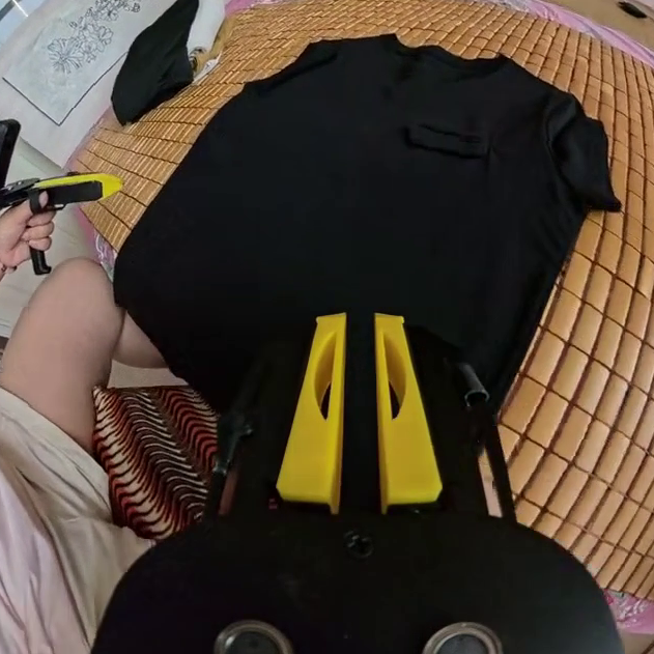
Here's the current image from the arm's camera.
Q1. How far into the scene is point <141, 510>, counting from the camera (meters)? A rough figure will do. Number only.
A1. 0.28

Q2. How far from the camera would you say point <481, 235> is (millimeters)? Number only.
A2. 238

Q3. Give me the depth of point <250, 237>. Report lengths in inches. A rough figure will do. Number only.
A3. 13

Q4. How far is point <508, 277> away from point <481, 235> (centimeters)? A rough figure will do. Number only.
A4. 5

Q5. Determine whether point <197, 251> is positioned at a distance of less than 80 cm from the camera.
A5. Yes.

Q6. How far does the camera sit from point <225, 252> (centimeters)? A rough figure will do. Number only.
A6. 33

